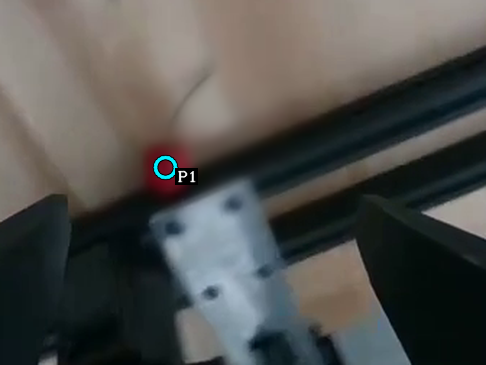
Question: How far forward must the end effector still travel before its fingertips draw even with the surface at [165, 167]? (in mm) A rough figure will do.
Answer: 104 mm

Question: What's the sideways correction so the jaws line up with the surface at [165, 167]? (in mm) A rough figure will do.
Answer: 18 mm left

